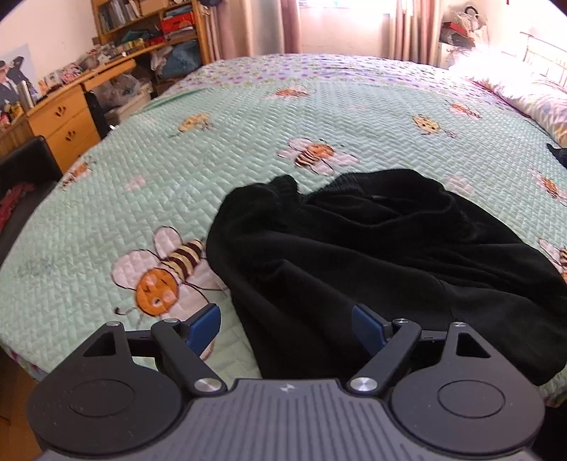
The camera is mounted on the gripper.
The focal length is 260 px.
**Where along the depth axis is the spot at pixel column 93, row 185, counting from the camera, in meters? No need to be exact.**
The depth is 0.45m.

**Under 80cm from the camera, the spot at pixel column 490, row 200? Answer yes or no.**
Yes

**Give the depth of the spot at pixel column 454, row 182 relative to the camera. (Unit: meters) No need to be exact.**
Around 0.38m.

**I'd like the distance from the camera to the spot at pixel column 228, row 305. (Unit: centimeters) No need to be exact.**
26cm or so.

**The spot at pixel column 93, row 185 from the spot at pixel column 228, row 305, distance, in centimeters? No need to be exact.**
Just about 44cm.

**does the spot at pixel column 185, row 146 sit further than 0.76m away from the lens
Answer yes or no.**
No

